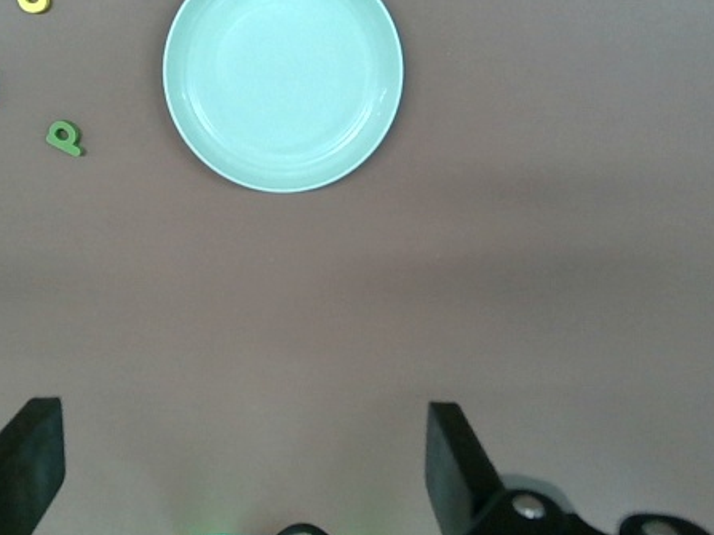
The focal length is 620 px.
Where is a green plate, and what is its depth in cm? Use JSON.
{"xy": [283, 72], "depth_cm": 53.2}
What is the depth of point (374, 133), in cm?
53.3
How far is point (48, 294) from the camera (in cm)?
58.9
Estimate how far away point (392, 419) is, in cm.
62.8
